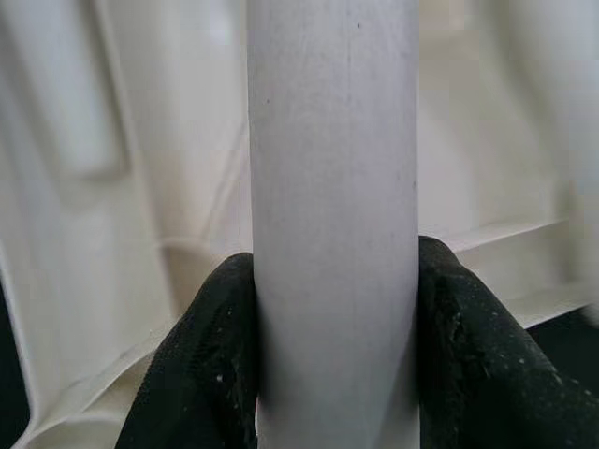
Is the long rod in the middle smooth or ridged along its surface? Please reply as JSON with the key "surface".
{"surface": "smooth"}
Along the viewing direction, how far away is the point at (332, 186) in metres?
0.065
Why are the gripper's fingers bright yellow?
The gripper's fingers are actually black, not yellow.
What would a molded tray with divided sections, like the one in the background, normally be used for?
Holding and organizing items
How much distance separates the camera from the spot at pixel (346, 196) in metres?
0.065
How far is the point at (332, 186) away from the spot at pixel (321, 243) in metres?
0.010
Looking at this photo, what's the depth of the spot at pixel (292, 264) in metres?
0.067
